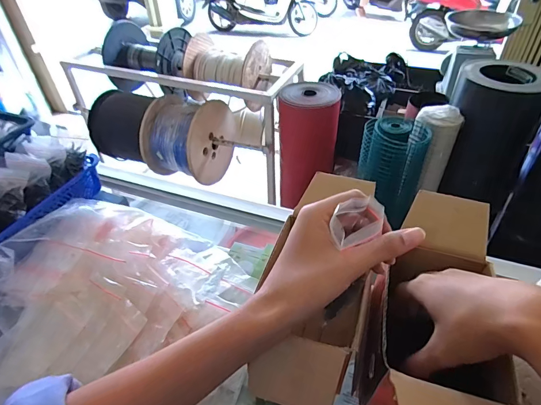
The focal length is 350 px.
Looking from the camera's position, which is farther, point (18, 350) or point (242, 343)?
point (18, 350)

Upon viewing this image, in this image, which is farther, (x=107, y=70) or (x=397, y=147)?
(x=107, y=70)

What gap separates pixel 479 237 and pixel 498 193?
101.9cm

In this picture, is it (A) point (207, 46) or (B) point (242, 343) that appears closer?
(B) point (242, 343)

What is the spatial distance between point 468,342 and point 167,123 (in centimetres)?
137.3

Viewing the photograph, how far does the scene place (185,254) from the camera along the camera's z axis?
1.179 ft

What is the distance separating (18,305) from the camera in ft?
1.18

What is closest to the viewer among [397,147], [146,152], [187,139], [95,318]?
[95,318]

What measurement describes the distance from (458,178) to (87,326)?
1.15 metres

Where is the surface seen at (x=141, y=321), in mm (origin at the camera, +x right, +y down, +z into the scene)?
(-113, 104, 307)

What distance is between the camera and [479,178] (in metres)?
1.12

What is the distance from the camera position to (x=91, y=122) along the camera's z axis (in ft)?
4.88

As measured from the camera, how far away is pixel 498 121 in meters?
1.04

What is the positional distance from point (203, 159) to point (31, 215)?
1034 millimetres

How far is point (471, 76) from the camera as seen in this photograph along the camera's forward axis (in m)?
0.99

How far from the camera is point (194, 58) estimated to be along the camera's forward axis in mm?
1421

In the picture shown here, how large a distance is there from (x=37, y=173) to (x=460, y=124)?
101.1 cm

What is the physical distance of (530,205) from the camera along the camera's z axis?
1.06m

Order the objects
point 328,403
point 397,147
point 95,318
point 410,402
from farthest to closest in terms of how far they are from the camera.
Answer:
point 397,147 → point 95,318 → point 328,403 → point 410,402

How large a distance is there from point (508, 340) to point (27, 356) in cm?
37.9

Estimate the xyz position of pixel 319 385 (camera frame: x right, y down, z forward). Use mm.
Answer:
(34, 127, 242)

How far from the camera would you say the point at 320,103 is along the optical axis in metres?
1.27

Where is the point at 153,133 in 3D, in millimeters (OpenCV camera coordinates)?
(-474, -278, 1414)
